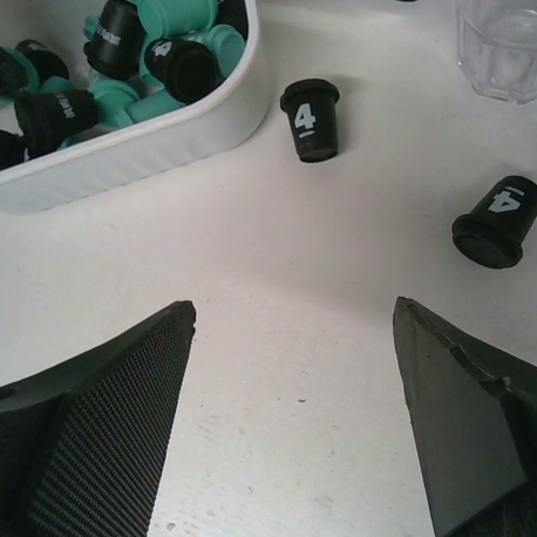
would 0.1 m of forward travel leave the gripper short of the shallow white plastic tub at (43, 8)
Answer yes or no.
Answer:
yes
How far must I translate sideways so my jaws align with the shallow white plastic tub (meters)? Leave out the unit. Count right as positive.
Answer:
-0.177
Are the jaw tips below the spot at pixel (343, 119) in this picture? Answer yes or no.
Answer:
yes
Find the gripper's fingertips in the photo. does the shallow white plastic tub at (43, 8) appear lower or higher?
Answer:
higher
